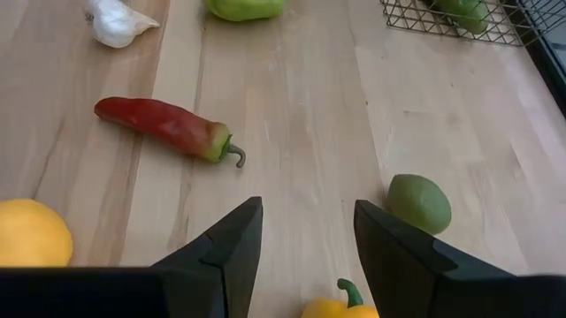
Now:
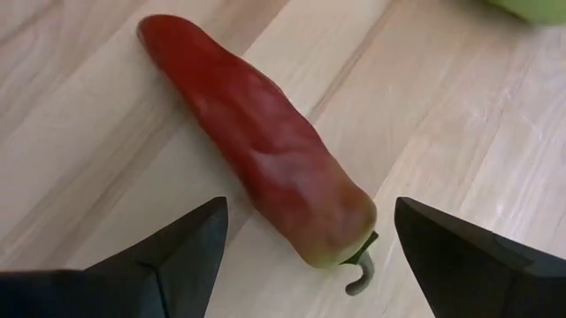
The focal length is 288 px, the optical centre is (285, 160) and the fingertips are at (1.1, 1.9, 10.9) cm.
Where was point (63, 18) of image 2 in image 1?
[68, 133]
